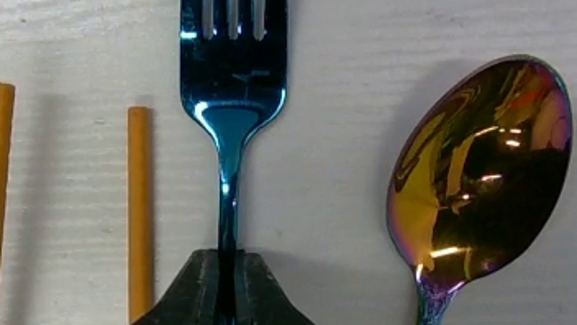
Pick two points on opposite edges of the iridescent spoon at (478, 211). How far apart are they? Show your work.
Actual size ≈ 3.2 cm
Edges: (403, 144), (523, 251)
Size in pixels = √((523 - 403)² + (251 - 144)²) = 161 px
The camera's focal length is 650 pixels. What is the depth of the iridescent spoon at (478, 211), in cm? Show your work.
Depth = focal length · actual size / size in pixels = 650 · 3.2 / 161 = 12.9 cm
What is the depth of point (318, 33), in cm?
14.2
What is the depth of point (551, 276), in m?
0.146
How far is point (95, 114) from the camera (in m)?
0.148
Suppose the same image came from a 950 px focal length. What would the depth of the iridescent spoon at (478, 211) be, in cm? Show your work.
Depth = focal length · actual size / size in pixels = 950 · 3.2 / 161 = 18.9 cm
